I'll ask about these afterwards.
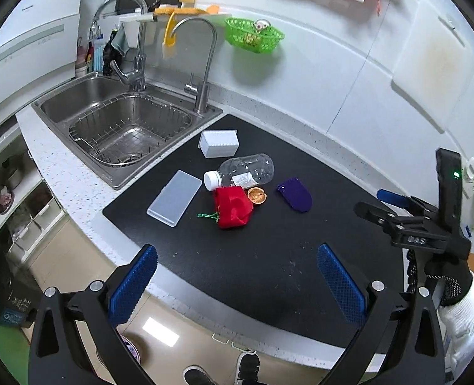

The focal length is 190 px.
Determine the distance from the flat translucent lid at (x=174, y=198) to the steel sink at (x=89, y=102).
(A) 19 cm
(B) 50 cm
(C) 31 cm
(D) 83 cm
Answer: D
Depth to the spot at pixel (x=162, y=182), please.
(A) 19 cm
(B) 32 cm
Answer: B
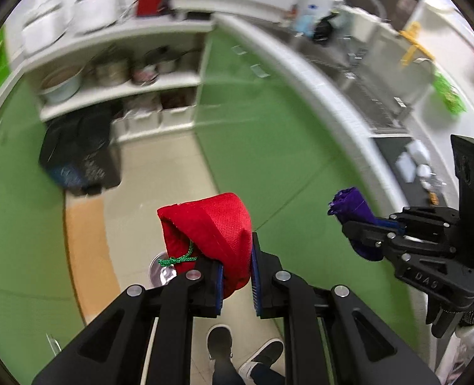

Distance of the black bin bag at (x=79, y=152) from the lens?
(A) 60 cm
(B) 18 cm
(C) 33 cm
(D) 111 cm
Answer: A
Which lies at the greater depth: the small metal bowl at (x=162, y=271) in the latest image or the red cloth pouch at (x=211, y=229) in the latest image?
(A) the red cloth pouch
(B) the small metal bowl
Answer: B
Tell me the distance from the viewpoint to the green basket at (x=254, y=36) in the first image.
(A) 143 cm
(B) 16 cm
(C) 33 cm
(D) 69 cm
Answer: C
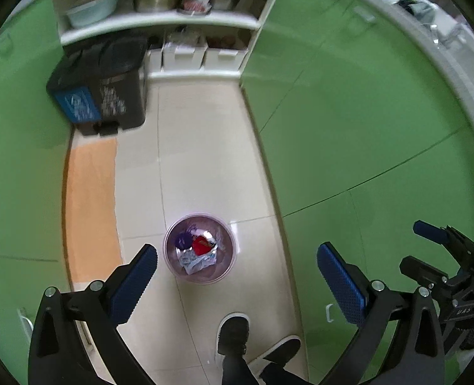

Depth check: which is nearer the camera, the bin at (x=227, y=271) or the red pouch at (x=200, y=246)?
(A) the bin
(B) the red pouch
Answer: A
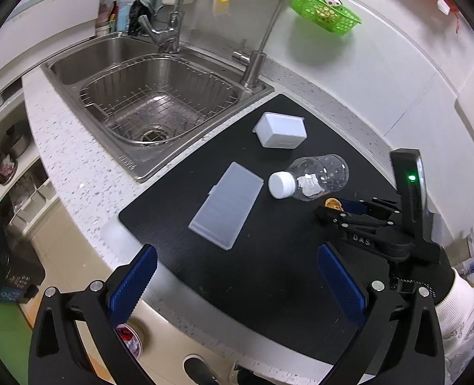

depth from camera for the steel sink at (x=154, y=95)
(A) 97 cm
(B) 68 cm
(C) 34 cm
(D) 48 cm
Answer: D
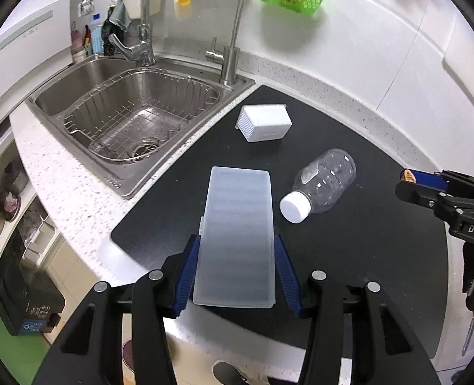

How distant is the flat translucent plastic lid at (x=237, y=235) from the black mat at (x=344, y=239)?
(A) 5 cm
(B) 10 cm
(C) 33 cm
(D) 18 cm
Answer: D
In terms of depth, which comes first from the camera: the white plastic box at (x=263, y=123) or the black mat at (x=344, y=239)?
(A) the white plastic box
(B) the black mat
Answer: B
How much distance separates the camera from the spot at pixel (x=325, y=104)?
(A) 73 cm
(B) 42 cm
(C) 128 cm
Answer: B
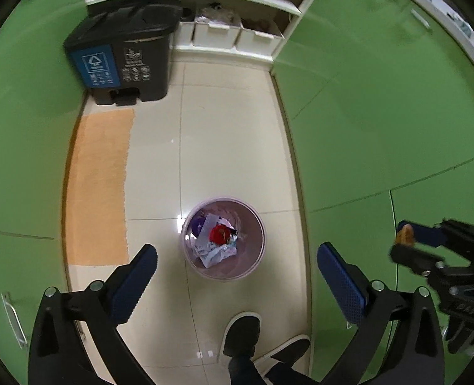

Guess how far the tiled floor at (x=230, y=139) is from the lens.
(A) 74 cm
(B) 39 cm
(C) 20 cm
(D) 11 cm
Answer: A
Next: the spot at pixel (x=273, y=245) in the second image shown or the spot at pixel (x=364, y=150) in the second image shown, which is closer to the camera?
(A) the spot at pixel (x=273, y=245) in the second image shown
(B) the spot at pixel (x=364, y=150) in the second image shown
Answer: B
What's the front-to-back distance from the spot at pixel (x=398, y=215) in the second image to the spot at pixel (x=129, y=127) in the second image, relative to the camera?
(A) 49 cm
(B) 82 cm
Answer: B
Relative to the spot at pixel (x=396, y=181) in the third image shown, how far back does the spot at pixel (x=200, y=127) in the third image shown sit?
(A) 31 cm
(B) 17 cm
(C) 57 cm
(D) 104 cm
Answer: C
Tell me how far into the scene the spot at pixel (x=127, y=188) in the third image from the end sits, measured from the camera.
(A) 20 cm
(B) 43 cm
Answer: A
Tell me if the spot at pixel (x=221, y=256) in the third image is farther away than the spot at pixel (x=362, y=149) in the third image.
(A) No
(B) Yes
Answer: B
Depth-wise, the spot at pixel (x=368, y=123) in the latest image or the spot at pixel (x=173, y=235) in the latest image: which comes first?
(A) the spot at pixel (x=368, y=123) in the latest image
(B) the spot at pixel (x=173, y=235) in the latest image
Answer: A
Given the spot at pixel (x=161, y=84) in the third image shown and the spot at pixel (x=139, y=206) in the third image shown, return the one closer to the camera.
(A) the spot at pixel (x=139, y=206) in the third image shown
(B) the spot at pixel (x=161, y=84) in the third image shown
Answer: A
